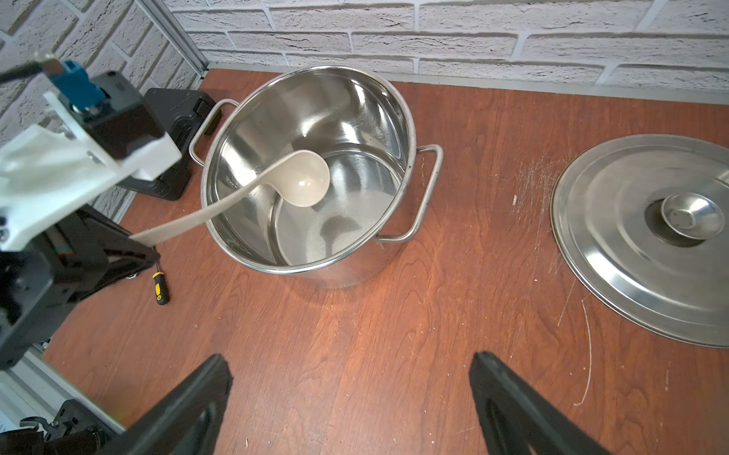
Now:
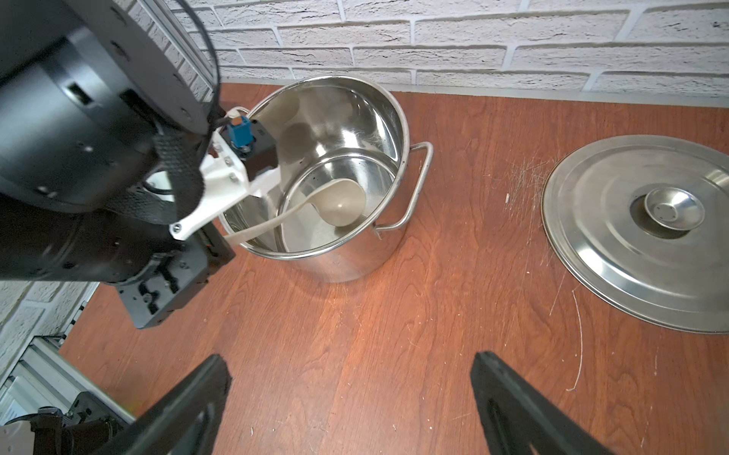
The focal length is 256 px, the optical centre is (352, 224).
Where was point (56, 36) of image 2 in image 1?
moved
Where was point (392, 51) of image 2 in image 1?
[394, 37]
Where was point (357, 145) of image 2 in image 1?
[356, 139]
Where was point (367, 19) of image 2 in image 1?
[368, 2]
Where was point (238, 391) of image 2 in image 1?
[232, 400]
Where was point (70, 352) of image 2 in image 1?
[55, 357]
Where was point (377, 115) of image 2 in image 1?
[381, 109]
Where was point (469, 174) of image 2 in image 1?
[475, 173]
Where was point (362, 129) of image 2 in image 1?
[362, 123]
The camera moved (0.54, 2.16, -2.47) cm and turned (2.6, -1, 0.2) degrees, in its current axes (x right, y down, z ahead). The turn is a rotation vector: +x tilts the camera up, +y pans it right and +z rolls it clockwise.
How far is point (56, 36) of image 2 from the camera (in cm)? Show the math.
Match in image 1: it moved, so can't triangulate
Depth ≈ 8.5 cm
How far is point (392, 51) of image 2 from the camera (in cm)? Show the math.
Match in image 1: (394, 37)
Lens distortion: small, but non-square pixels can throw off triangulation
Depth ≈ 50.9 cm
